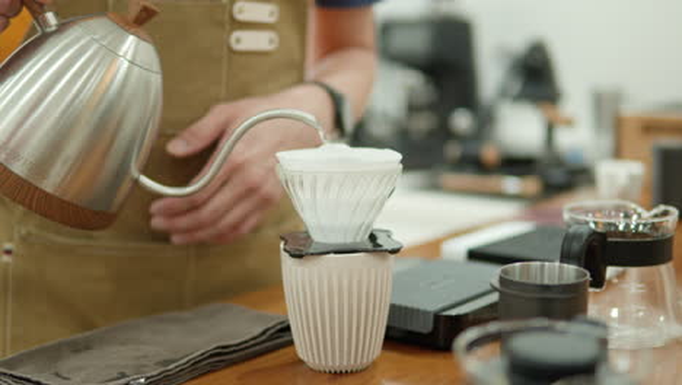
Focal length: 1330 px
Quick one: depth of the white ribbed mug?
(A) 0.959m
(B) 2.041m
A
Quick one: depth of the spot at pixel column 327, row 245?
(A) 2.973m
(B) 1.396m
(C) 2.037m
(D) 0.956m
D
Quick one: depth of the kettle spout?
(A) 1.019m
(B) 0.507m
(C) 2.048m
A
